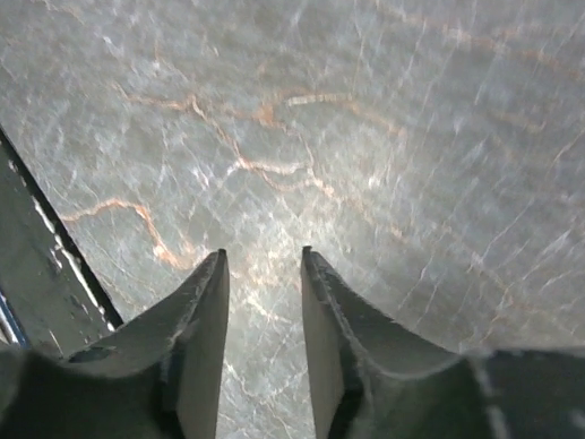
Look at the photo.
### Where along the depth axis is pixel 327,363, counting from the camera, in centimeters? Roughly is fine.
The range from the camera to pixel 327,363 is 9 centimeters.

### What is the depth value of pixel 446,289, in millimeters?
The range from the camera to pixel 446,289 is 206 millimeters.

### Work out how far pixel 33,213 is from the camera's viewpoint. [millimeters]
From the lens, pixel 33,213 is about 299 millimeters away.

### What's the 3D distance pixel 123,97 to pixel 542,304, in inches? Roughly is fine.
The segment joining pixel 123,97 and pixel 542,304 has a length of 9 inches.

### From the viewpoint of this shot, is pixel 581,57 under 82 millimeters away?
no

